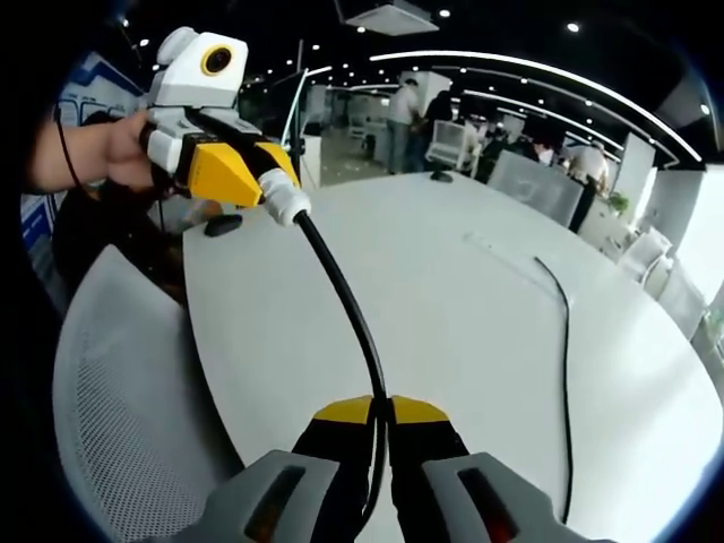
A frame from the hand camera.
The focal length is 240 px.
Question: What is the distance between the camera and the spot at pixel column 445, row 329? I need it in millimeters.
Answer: 320 millimeters

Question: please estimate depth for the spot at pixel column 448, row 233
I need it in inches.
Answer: 21.5 inches

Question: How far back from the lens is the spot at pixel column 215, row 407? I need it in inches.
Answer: 8.2 inches

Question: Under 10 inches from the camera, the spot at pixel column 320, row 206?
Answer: No

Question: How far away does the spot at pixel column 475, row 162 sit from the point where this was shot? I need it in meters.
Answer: 2.630 meters

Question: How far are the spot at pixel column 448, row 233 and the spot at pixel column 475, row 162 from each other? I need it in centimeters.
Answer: 277.7 centimeters

